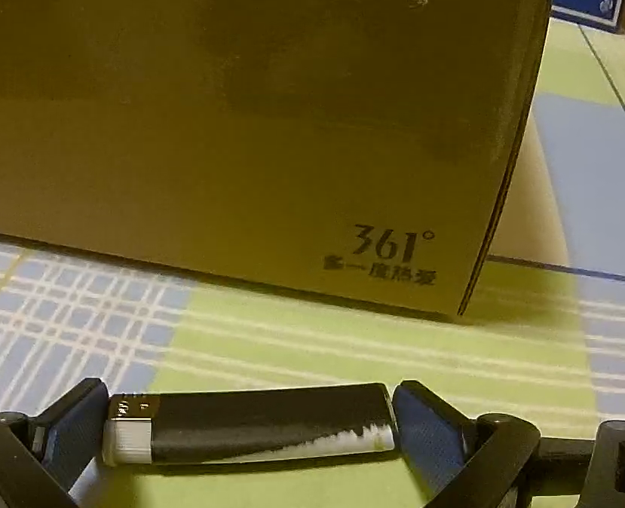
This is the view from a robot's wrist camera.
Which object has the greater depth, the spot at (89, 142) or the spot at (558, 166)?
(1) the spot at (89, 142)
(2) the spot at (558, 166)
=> 2
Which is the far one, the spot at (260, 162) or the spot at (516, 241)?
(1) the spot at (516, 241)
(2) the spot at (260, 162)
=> 1
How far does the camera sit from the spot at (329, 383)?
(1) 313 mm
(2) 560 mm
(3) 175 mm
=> 3
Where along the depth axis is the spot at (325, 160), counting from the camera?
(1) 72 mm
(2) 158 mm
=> 2
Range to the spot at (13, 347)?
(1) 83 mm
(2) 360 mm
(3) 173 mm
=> 3
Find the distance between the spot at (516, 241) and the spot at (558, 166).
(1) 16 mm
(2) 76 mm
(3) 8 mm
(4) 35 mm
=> 2
